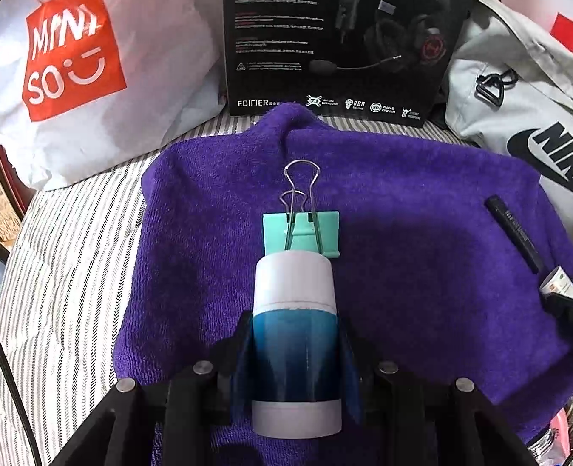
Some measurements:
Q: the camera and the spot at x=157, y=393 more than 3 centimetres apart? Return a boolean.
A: true
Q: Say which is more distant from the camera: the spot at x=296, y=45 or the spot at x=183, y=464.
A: spot at x=296, y=45
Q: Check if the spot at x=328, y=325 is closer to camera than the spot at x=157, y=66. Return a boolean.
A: true
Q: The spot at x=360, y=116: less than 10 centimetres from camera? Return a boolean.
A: false
